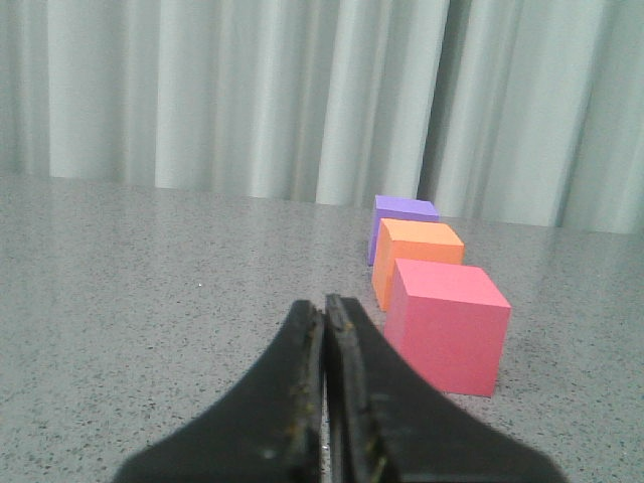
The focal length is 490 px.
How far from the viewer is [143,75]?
0.680 m

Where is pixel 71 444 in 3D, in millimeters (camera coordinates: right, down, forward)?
(-116, 104, 229)

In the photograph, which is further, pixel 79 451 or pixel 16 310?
pixel 16 310

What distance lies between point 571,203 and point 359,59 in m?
0.402

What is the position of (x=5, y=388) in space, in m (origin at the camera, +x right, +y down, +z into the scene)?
(-0.167, 0.089, 0.261)

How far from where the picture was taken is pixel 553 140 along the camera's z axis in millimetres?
708

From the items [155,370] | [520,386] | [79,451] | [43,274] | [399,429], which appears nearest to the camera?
[399,429]

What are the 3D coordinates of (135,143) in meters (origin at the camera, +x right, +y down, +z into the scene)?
(-0.269, -0.109, 0.712)

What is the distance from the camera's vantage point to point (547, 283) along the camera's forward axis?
50.1cm

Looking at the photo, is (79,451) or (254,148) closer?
(79,451)

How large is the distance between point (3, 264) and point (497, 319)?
0.382 m

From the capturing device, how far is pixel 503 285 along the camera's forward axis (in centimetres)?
48.3

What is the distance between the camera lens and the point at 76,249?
454 mm

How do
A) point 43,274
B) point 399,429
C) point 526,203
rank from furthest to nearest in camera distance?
point 526,203
point 43,274
point 399,429

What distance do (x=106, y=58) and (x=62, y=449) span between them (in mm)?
573

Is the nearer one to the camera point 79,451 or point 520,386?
point 79,451

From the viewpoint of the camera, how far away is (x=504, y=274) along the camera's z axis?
0.511m

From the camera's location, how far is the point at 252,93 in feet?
2.232

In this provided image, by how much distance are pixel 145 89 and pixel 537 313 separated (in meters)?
0.564

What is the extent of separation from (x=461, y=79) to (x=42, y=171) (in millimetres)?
601

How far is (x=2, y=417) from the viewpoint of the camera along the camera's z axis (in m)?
0.241

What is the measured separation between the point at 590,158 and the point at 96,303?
70.7 cm

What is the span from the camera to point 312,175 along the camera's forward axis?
0.726 m
